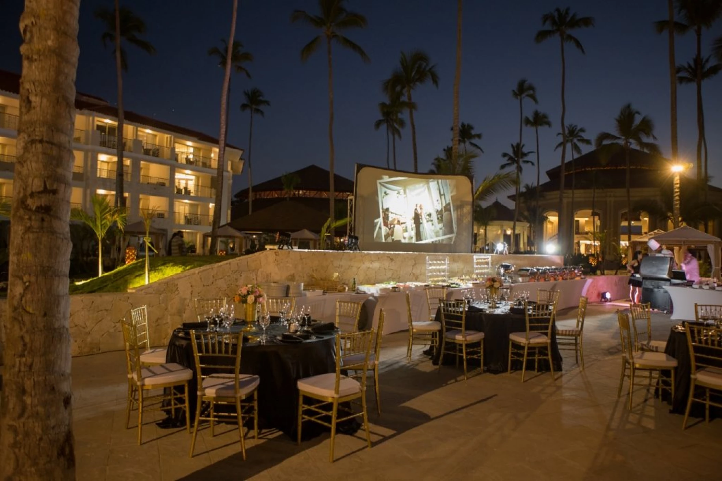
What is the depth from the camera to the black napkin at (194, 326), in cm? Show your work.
Edge pixels: (181, 326), (208, 325)
True size across the view ≈ 27.9 cm
Size in pixels = √((208 − 181)² + (326 − 325)²) = 27 px
Focal length ≈ 510 px
Depth = focal length × true size / size in pixels = 510 × 27.9 / 27 = 527.0 cm
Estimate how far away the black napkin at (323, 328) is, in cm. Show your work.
Edge pixels: (311, 329), (336, 327)
True size across the view ≈ 26.8 cm
Size in pixels = √((336 − 311)² + (329 − 327)²) = 25 px
Depth = focal length × true size / size in pixels = 510 × 26.8 / 25 = 546.7 cm
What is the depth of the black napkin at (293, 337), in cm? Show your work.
Edge pixels: (279, 338), (303, 338)
True size across the view ≈ 22.0 cm
Size in pixels = 303 − 279 = 24 px
Depth = focal length × true size / size in pixels = 510 × 22.0 / 24 = 467.5 cm
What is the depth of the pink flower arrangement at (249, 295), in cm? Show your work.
Edge pixels: (233, 297), (265, 295)
True size across the view ≈ 35.3 cm
Size in pixels = √((265 − 233)² + (297 − 295)²) = 32 px
Depth = focal length × true size / size in pixels = 510 × 35.3 / 32 = 562.6 cm
